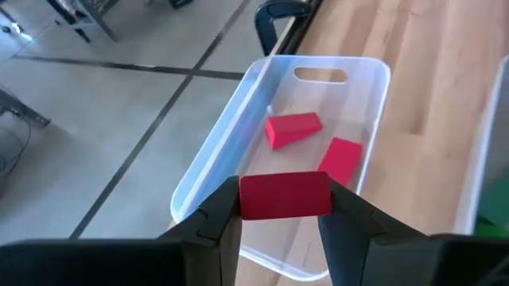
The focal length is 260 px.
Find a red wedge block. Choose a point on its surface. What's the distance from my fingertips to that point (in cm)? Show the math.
Where the fingertips would meet: at (280, 190), depth ≈ 11.0 cm
Red wedge block: at (289, 128), depth ≈ 29.4 cm
Ahead = object depth - fingertip depth = 29.4 - 11.0 = 18.4 cm
Right of the fingertips ≈ 2.7 cm
Down from the fingertips ≈ -3.8 cm
Total distance = sqrt(ahead^2 + right^2 + down^2) = sqrt(18.4^2 + 2.7^2 + (-3.8)^2) = 19.0 cm
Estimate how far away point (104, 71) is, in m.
2.571
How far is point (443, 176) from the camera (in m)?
0.231
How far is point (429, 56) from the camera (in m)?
0.313
